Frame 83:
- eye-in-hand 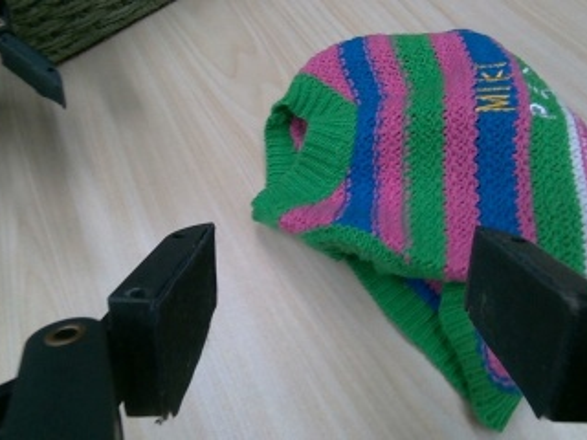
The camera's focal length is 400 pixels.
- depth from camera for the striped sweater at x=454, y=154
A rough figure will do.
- approx. 17 cm
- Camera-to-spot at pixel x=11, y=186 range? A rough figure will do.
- approx. 28 cm
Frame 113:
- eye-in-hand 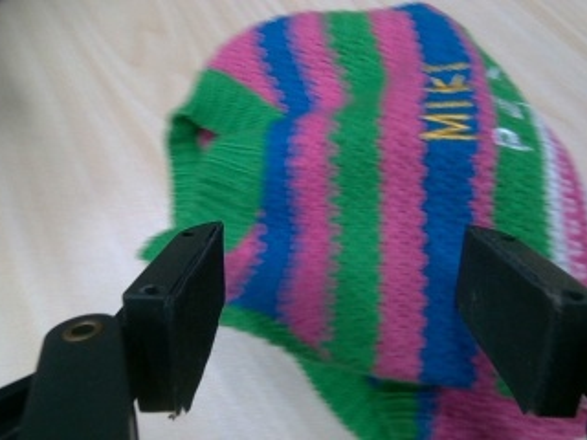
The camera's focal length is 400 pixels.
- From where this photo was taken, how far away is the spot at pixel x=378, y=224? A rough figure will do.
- approx. 13 cm
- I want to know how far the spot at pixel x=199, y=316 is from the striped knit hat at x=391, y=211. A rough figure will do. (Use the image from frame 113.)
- approx. 7 cm
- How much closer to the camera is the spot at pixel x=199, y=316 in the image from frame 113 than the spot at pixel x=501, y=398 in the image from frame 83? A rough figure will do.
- 7 cm
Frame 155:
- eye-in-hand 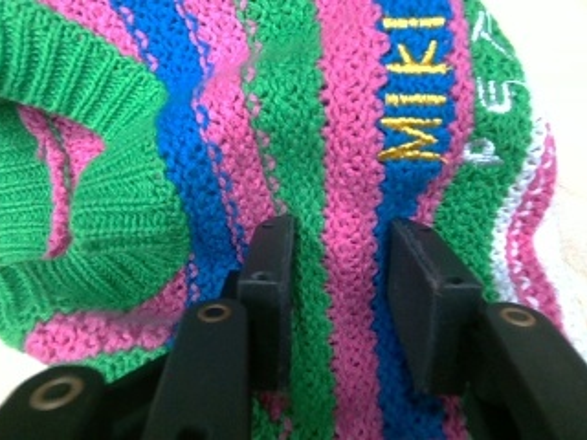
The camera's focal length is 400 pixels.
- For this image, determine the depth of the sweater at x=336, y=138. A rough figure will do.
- approx. 9 cm
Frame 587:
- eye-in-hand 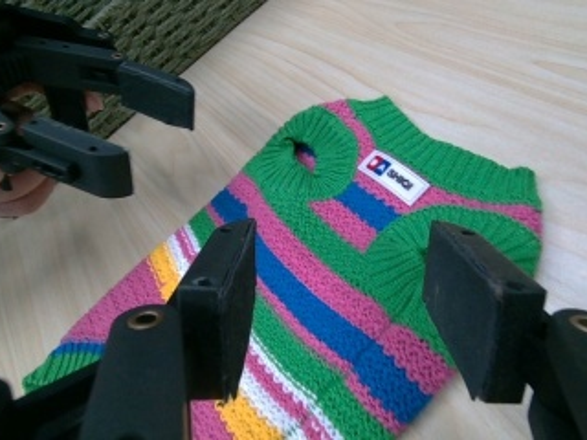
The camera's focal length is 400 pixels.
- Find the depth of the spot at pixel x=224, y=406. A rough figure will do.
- approx. 17 cm
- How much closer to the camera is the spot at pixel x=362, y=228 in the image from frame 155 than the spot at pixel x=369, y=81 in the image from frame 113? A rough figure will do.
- 5 cm
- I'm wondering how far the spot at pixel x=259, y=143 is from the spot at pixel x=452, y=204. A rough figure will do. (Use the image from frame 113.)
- approx. 7 cm
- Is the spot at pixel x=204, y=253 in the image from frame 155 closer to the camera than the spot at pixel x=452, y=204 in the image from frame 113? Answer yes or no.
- yes
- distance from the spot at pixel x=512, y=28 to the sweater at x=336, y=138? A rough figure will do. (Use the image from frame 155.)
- approx. 8 cm
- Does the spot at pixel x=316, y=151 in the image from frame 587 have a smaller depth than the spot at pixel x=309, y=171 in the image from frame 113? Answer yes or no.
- no
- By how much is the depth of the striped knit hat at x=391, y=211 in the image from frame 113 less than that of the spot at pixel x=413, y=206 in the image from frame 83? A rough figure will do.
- 4 cm
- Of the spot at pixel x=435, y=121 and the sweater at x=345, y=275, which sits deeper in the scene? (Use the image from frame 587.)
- the spot at pixel x=435, y=121
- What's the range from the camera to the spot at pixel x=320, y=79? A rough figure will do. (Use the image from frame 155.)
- approx. 9 cm
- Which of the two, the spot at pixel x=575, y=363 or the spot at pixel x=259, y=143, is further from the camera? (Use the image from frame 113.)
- the spot at pixel x=259, y=143
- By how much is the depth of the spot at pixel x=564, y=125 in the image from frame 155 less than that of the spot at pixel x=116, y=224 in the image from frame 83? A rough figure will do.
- 12 cm
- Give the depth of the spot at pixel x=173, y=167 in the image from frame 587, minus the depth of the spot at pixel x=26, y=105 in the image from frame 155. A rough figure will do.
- 18 cm
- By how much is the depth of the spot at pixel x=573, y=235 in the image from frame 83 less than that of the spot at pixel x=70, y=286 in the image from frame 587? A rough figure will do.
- 12 cm
